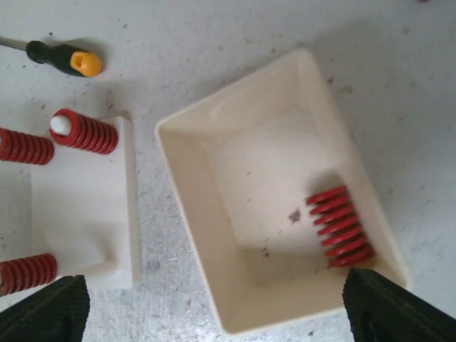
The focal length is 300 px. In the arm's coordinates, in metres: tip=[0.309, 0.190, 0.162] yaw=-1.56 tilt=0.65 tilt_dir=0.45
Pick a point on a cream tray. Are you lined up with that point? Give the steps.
Cream tray: pixel (194, 200)
Spot straight below the gripper: (271, 245)
Offset right in the picture ≈ -0.046 m
Offset up in the picture ≈ 0.034 m
Picture right, in the arm's axes = (cos(yaw), sin(yaw)) = (cos(-1.56), sin(-1.56)) = (0.011, -1.000)
Picture up, in the arm's axes = (-sin(yaw), cos(yaw)) = (1.000, 0.011)
Move = offset right × picture right + offset up × picture up = -0.046 × (0.011, -1.000) + 0.034 × (1.000, 0.011) = (0.033, 0.046) m
New position = tip + move = (0.309, 0.190) + (0.033, 0.046) = (0.342, 0.236) m
Distance to move = √(0.033² + 0.046²) = 0.057 m
Lined up (within 0.02 m)? 0.057 ≥ 0.02, so no
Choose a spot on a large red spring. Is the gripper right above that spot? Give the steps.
Large red spring: pixel (339, 227)
Spot straight below the gripper: (271, 245)
Offset right in the picture ≈ 0.048 m
Offset up in the picture ≈ 0.015 m
Picture right, in the arm's axes = (cos(yaw), sin(yaw)) = (cos(-1.56), sin(-1.56)) = (0.011, -1.000)
Picture up, in the arm's axes = (-sin(yaw), cos(yaw)) = (1.000, 0.011)
Move = offset right × picture right + offset up × picture up = 0.048 × (0.011, -1.000) + 0.015 × (1.000, 0.011) = (0.016, -0.048) m
New position = tip + move = (0.309, 0.190) + (0.016, -0.048) = (0.325, 0.142) m
Distance to move = √(0.016² + (-0.048)²) = 0.051 m
Lined up (within 0.02 m)? 0.051 ≥ 0.02, so no
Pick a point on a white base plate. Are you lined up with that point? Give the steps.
White base plate: pixel (79, 216)
Spot straight below the gripper: (271, 245)
Offset right in the picture ≈ -0.181 m
Offset up in the picture ≈ 0.024 m
Picture right, in the arm's axes = (cos(yaw), sin(yaw)) = (cos(-1.56), sin(-1.56)) = (0.011, -1.000)
Picture up, in the arm's axes = (-sin(yaw), cos(yaw)) = (1.000, 0.011)
Move = offset right × picture right + offset up × picture up = -0.181 × (0.011, -1.000) + 0.024 × (1.000, 0.011) = (0.022, 0.181) m
New position = tip + move = (0.309, 0.190) + (0.022, 0.181) = (0.331, 0.371) m
Distance to move = √(0.022² + 0.181²) = 0.182 m
Lined up (within 0.02 m)? 0.182 ≥ 0.02, so no
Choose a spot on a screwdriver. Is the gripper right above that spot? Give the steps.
Screwdriver: pixel (64, 58)
Spot straight below the gripper: (271, 245)
Offset right in the picture ≈ -0.192 m
Offset up in the picture ≈ 0.177 m
Picture right, in the arm's axes = (cos(yaw), sin(yaw)) = (cos(-1.56), sin(-1.56)) = (0.011, -1.000)
Picture up, in the arm's axes = (-sin(yaw), cos(yaw)) = (1.000, 0.011)
Move = offset right × picture right + offset up × picture up = -0.192 × (0.011, -1.000) + 0.177 × (1.000, 0.011) = (0.175, 0.194) m
New position = tip + move = (0.309, 0.190) + (0.175, 0.194) = (0.484, 0.384) m
Distance to move = √(0.175² + 0.194²) = 0.261 m
Lined up (within 0.02 m)? 0.261 ≥ 0.02, so no
